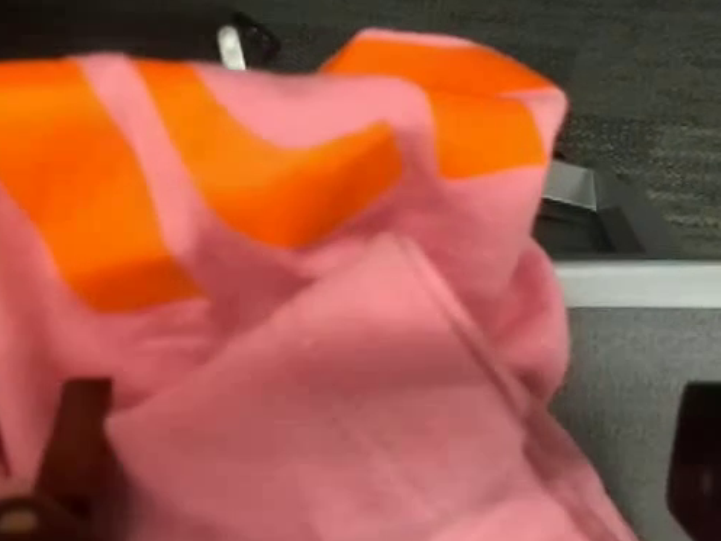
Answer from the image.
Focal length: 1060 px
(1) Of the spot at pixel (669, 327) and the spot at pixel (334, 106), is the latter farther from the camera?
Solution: no
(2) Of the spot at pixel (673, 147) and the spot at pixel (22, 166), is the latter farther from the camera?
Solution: no
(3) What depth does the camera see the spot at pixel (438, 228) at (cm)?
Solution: 15.9 centimeters
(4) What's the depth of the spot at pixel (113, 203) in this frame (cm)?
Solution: 15.3 centimeters
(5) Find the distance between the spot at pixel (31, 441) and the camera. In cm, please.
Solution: 15.7 centimeters
